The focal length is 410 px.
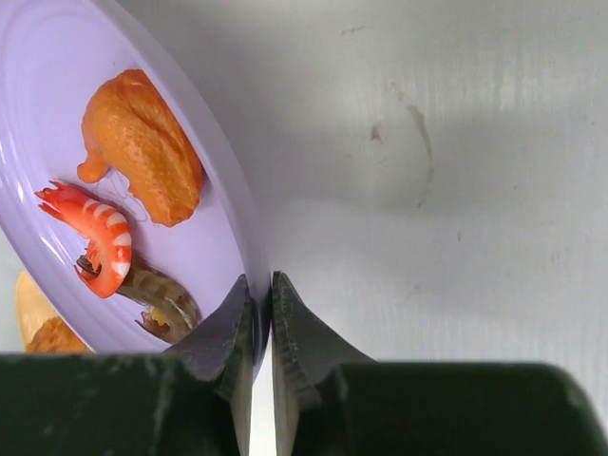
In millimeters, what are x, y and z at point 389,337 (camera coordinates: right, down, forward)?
(35, 46, 174)

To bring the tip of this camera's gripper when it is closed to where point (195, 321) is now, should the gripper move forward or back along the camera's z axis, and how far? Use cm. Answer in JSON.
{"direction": "forward", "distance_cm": 3.4}

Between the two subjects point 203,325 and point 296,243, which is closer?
point 203,325

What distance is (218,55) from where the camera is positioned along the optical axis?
0.177 m

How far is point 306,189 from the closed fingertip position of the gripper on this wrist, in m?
0.046

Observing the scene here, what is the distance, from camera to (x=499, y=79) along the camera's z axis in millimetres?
127

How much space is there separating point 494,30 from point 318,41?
0.191 ft

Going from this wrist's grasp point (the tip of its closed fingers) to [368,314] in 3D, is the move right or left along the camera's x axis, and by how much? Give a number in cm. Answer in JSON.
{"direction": "right", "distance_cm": 4.1}

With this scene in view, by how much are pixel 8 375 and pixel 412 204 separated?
0.138 metres

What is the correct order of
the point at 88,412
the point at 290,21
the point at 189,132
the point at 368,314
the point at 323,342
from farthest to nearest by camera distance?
the point at 368,314 > the point at 290,21 > the point at 189,132 > the point at 323,342 > the point at 88,412

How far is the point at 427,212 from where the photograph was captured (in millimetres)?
150

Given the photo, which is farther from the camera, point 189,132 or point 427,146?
point 427,146

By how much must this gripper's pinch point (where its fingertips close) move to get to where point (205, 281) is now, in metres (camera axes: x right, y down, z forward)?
(-0.028, 0.004, 0.024)

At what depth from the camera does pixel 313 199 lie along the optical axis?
0.174m

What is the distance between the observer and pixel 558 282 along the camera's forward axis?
0.135 metres

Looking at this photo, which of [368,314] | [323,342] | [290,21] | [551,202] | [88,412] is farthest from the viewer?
[368,314]

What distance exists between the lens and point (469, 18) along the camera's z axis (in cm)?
12.6

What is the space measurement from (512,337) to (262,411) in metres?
0.147

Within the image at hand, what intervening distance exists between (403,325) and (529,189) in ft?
0.229

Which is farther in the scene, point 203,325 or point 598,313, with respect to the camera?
point 598,313

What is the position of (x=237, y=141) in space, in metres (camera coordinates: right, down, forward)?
(-0.031, -0.040, 0.186)

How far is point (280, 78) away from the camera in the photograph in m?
0.165

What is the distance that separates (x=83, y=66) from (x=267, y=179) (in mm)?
86

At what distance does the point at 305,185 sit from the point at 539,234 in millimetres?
85

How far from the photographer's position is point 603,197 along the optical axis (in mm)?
123

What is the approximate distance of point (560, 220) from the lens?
5.11 inches

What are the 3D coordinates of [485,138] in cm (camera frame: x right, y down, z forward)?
(5.6, -2.8, 13.3)
